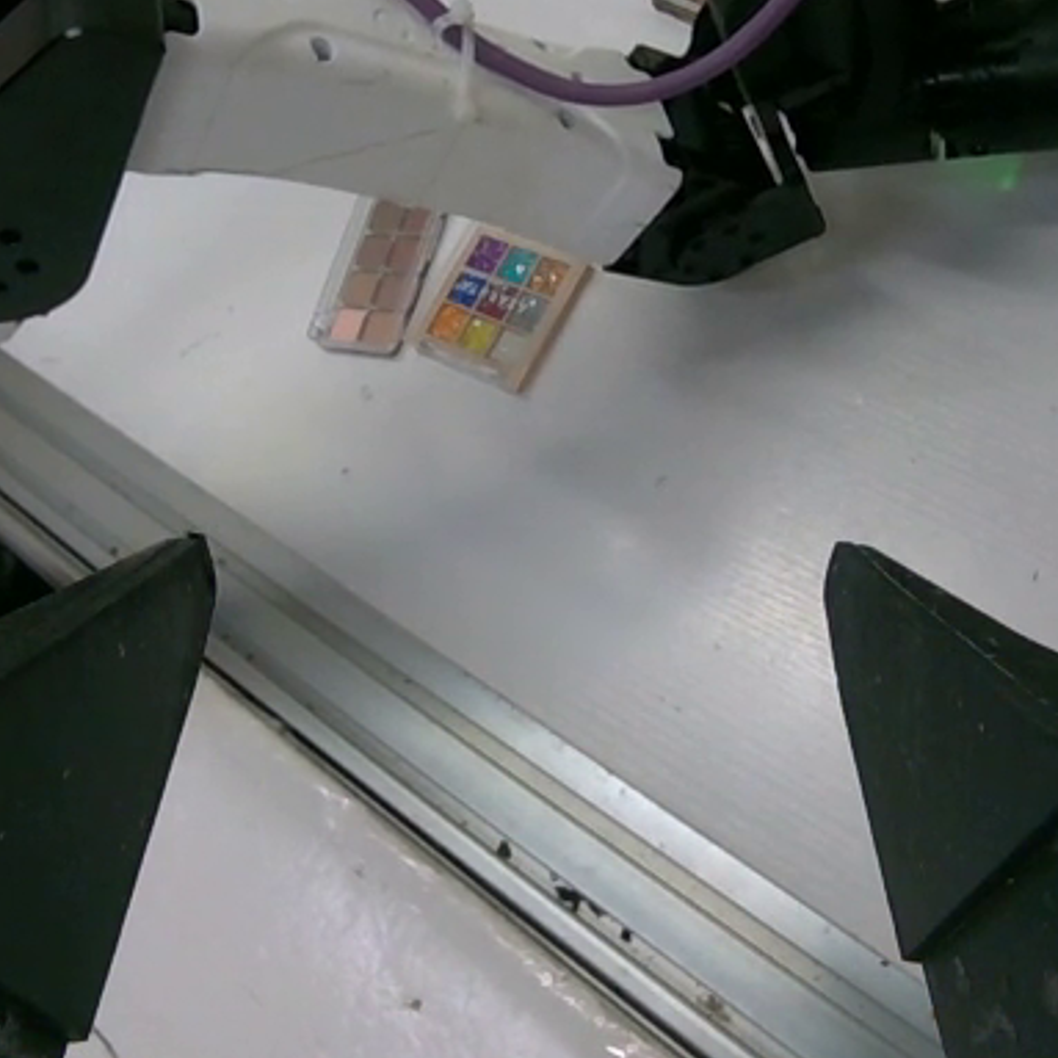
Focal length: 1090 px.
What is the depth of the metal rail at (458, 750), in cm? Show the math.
Real size ≈ 6.5 cm
Opposite edges: (407, 827), (497, 694)
Size in pixels = √((497 − 407)² + (827 − 694)²) = 161 px
Distance = focal length × real size / size in pixels = 1090 × 6.5 / 161 = 44.0 cm
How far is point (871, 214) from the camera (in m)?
0.449
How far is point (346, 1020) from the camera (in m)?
0.414
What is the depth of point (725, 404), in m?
0.446
